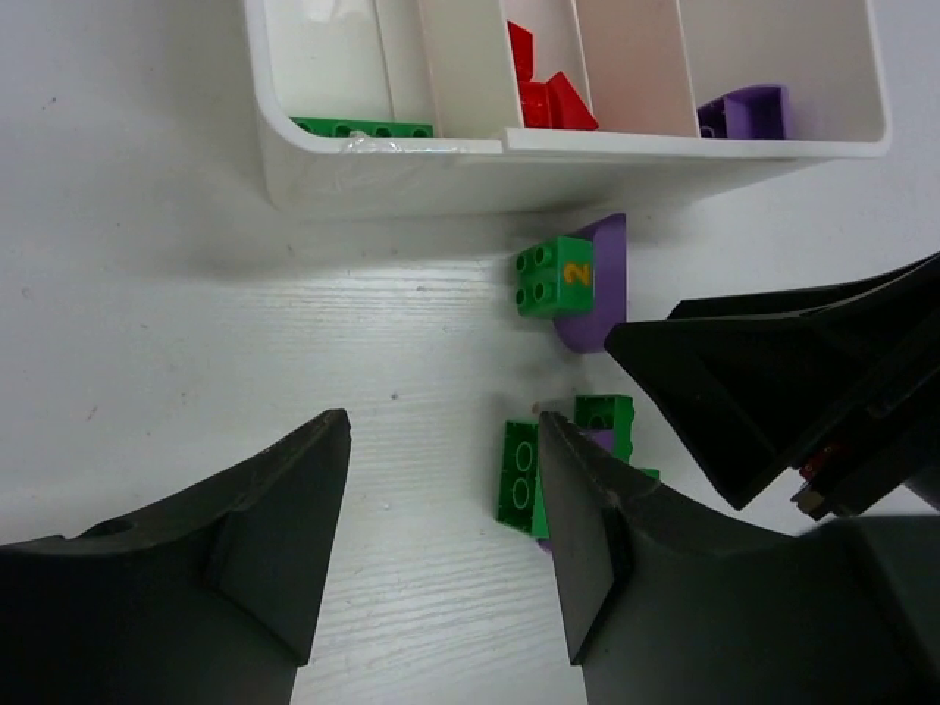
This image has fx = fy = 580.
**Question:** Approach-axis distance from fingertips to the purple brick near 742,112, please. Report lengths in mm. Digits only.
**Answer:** 179

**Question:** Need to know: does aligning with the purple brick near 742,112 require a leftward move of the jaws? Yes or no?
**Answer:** no

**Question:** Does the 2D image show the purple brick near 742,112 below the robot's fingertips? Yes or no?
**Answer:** no

